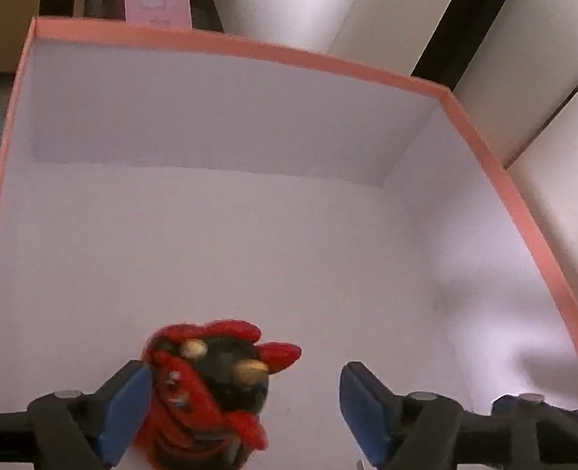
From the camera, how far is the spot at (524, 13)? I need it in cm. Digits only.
34.5

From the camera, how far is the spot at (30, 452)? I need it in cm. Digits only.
8.2

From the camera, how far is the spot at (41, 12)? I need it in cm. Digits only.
25.1

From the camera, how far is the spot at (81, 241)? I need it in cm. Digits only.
29.3

